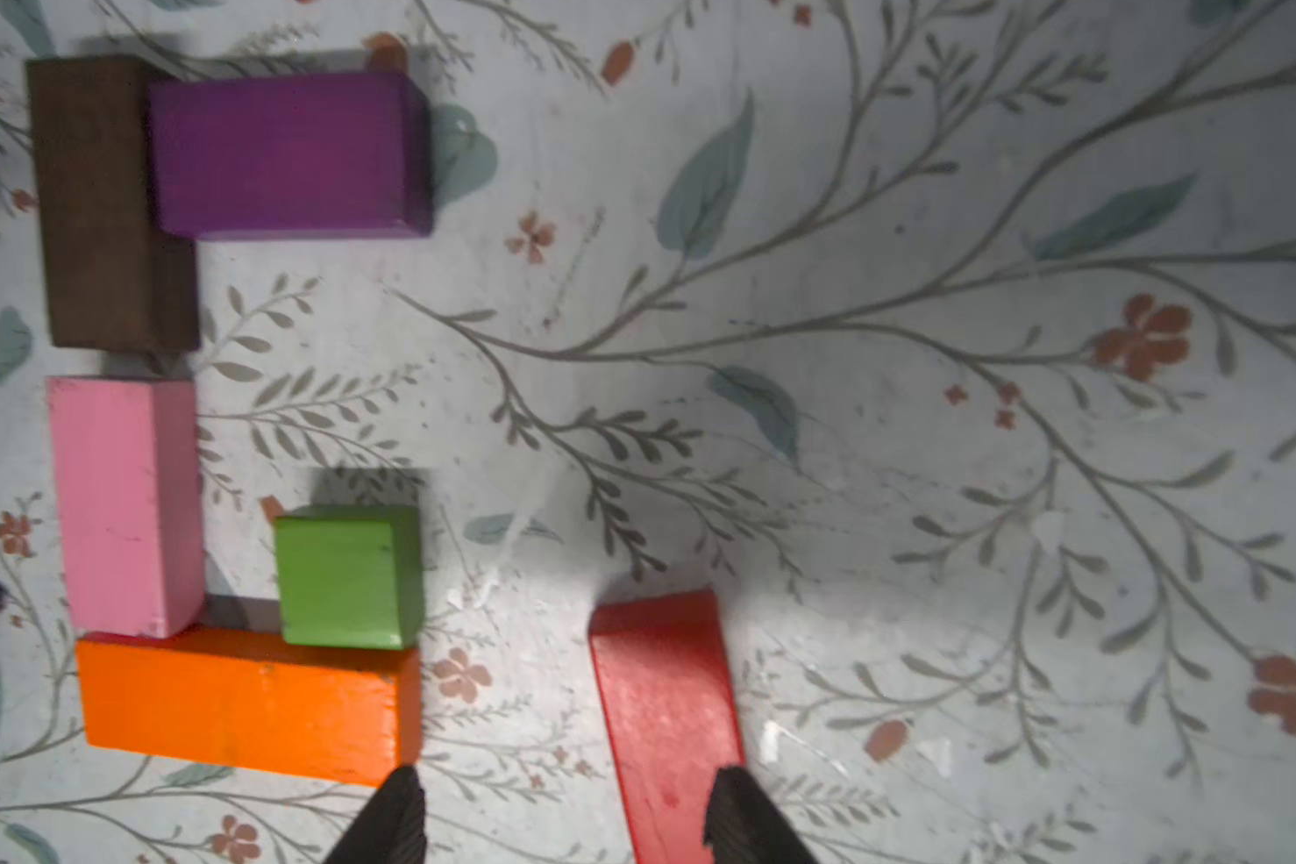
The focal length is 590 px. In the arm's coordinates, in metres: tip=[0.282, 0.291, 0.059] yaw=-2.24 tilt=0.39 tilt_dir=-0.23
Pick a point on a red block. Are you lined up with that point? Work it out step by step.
Red block: at (656, 642)
Spot straight below the gripper: (605, 691)
Error right in the image: about 0.011 m
Error up in the image: about 0.010 m
Image right, in the arm's axes = (cos(yaw), sin(yaw)) = (cos(-2.24), sin(-2.24)) = (-0.620, -0.784)
Image up, in the arm's axes = (-sin(yaw), cos(yaw)) = (0.784, -0.620)
Move = error right * image right + error up * image up = 0.011 * (-0.620, -0.784) + 0.010 * (0.784, -0.620) = (0.001, -0.015) m
New position = tip + move = (0.282, 0.291) + (0.001, -0.015) = (0.283, 0.276) m
Distance to move = sqrt(0.001^2 + (-0.015)^2) = 0.015 m
Lined up (within 0.02 m)? 0.015 < 0.02, so yes
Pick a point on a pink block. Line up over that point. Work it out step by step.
Pink block: at (124, 426)
Spot straight below the gripper: (605, 691)
Error right in the image: about -0.116 m
Error up in the image: about 0.051 m
Image right, in the arm's axes = (cos(yaw), sin(yaw)) = (cos(-2.24), sin(-2.24)) = (-0.620, -0.784)
Image up, in the arm's axes = (-sin(yaw), cos(yaw)) = (0.784, -0.620)
Move = error right * image right + error up * image up = -0.116 * (-0.620, -0.784) + 0.051 * (0.784, -0.620) = (0.112, 0.059) m
New position = tip + move = (0.282, 0.291) + (0.112, 0.059) = (0.394, 0.350) m
Distance to move = sqrt(0.112^2 + 0.059^2) = 0.127 m
Lined up already (within 0.02 m)? 0.127 >= 0.02, so no
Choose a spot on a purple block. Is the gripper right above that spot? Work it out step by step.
Purple block: at (299, 156)
Spot straight below the gripper: (605, 691)
Error right in the image: about -0.066 m
Error up in the image: about 0.106 m
Image right, in the arm's axes = (cos(yaw), sin(yaw)) = (cos(-2.24), sin(-2.24)) = (-0.620, -0.784)
Image up, in the arm's axes = (-sin(yaw), cos(yaw)) = (0.784, -0.620)
Move = error right * image right + error up * image up = -0.066 * (-0.620, -0.784) + 0.106 * (0.784, -0.620) = (0.124, -0.014) m
New position = tip + move = (0.282, 0.291) + (0.124, -0.014) = (0.406, 0.277) m
Distance to move = sqrt(0.124^2 + (-0.014)^2) = 0.125 m
Lined up (within 0.02 m)? 0.125 >= 0.02, so no
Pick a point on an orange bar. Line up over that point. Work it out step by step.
Orange bar: at (224, 697)
Spot straight below the gripper: (605, 691)
Error right in the image: about -0.096 m
Error up in the image: about -0.012 m
Image right, in the arm's axes = (cos(yaw), sin(yaw)) = (cos(-2.24), sin(-2.24)) = (-0.620, -0.784)
Image up, in the arm's axes = (-sin(yaw), cos(yaw)) = (0.784, -0.620)
Move = error right * image right + error up * image up = -0.096 * (-0.620, -0.784) + (-0.012) * (0.784, -0.620) = (0.050, 0.083) m
New position = tip + move = (0.282, 0.291) + (0.050, 0.083) = (0.332, 0.374) m
Distance to move = sqrt(0.050^2 + 0.083^2) = 0.097 m
Lined up already (within 0.02 m)? 0.097 >= 0.02, so no
